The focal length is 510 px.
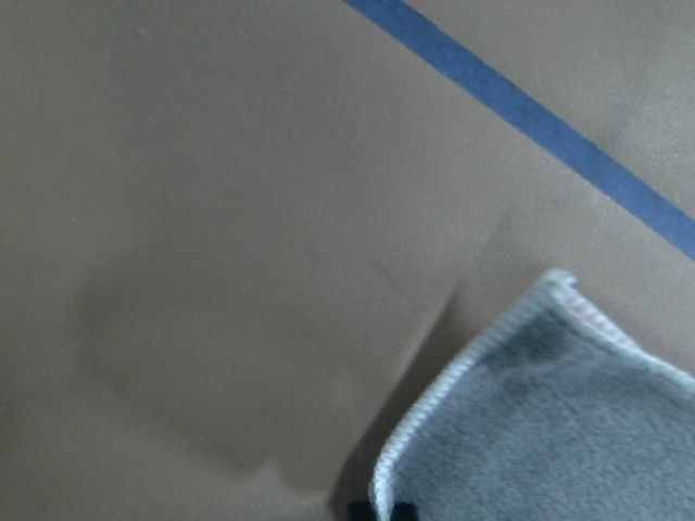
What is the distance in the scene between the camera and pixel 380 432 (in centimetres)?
15.5

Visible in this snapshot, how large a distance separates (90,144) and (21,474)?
0.099 m

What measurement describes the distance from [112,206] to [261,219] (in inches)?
1.69

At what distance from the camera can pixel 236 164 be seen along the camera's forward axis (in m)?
0.148

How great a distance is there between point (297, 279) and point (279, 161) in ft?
0.116

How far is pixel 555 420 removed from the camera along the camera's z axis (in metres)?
0.155

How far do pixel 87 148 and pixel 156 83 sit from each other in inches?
1.08

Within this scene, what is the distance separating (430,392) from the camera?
0.502 feet

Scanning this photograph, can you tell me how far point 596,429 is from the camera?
15.6cm

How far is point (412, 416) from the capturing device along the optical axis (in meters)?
0.153

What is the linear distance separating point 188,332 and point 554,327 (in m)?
0.109

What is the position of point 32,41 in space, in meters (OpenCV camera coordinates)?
(-0.090, -0.063, 0.143)

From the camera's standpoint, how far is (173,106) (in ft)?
0.480

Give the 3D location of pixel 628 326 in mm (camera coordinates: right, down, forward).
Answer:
(88, 20, 159)

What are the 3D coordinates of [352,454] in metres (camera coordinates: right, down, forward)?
(0.001, 0.059, 0.155)

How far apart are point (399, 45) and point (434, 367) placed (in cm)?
9.8

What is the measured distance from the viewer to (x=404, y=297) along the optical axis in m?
0.154

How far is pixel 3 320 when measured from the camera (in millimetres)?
146
